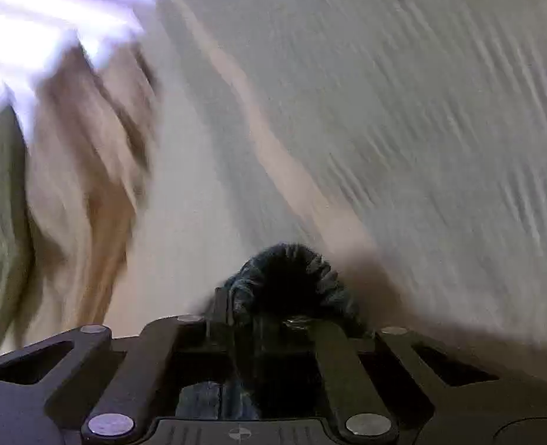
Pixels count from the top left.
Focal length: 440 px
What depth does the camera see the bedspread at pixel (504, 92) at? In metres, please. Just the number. 0.112
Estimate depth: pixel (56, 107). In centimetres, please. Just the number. 62.3
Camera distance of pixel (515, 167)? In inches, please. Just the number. 4.2
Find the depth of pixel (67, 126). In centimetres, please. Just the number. 60.0
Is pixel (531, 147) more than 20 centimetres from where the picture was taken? Nope
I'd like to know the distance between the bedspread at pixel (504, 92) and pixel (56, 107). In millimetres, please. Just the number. 677
